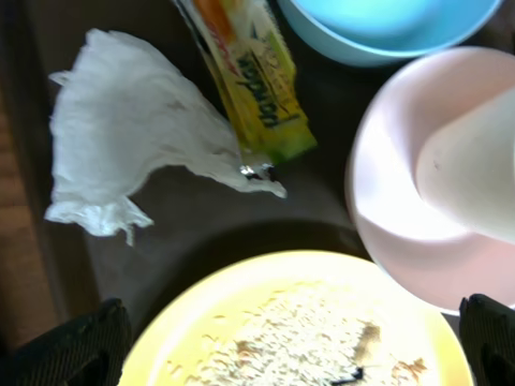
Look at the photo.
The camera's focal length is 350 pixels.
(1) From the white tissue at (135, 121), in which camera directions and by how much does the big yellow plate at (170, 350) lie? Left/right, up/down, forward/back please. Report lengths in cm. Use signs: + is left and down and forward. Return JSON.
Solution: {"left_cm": -0.8, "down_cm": 11.2, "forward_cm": 2.0}
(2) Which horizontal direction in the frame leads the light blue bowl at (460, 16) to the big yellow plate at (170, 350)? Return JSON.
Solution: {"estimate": "left"}
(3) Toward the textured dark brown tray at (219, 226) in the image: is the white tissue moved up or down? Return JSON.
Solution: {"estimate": "down"}
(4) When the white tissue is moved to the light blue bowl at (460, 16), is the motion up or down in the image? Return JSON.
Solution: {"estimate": "up"}
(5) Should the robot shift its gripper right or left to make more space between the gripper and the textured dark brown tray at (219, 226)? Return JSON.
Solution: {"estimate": "right"}
